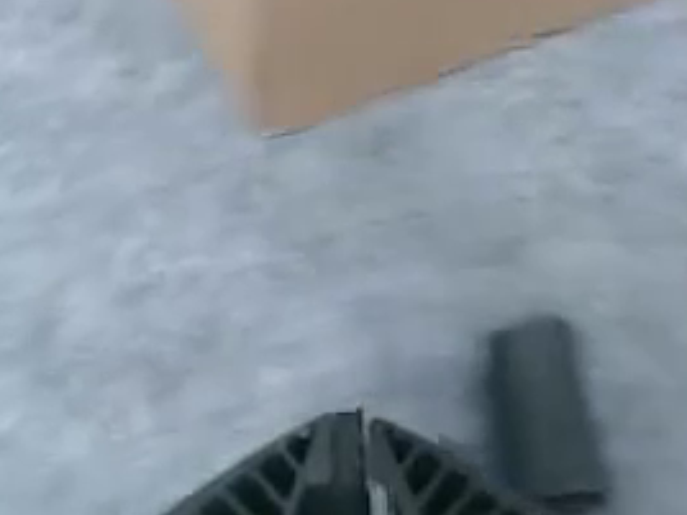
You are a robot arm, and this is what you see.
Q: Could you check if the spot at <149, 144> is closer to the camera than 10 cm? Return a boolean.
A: False
